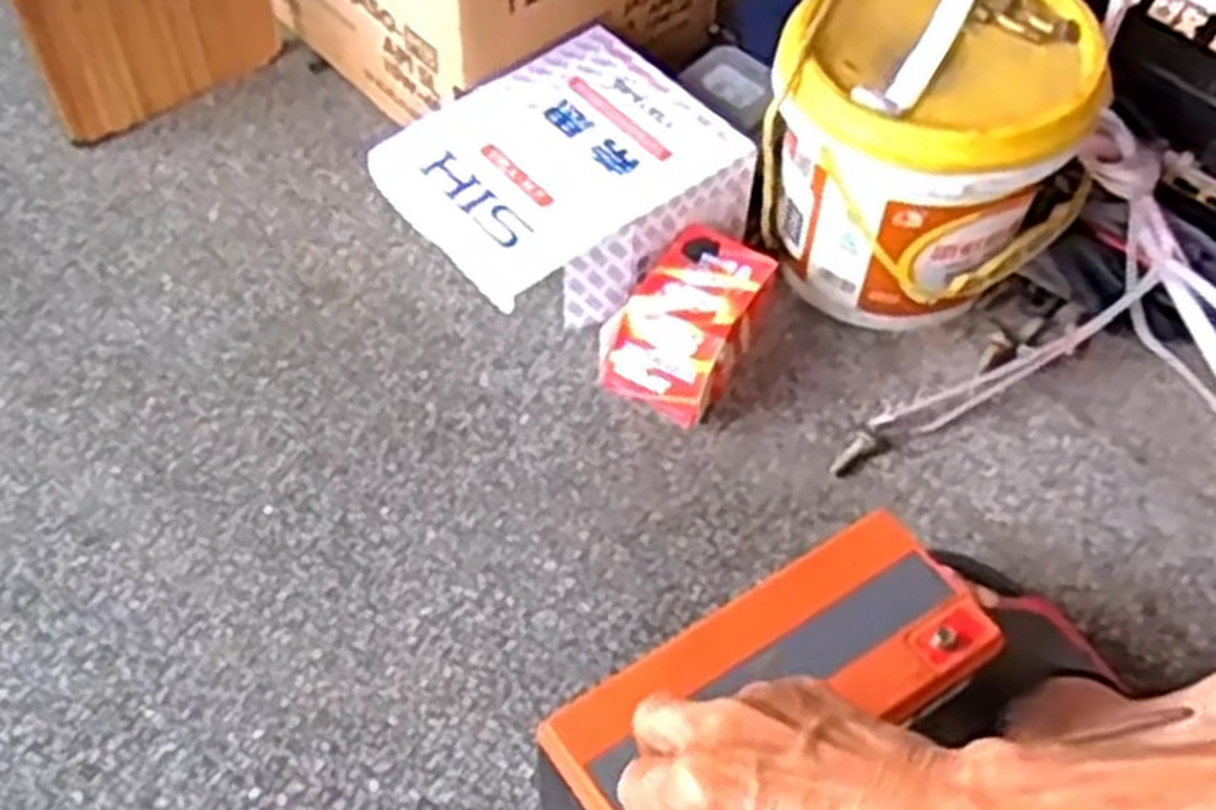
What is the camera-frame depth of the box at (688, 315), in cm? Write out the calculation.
Edges: (731, 236), (642, 405)
Actual span across the line of sight ~ 11.8 cm
Apparent span = sqrt((731 - 642)**2 + (405 - 236)**2) = 191 px
Focal length ~ 1270 px
Distance from the camera = focal length * actual span / apparent span = 1270 * 11.8 / 191 = 78.5 cm
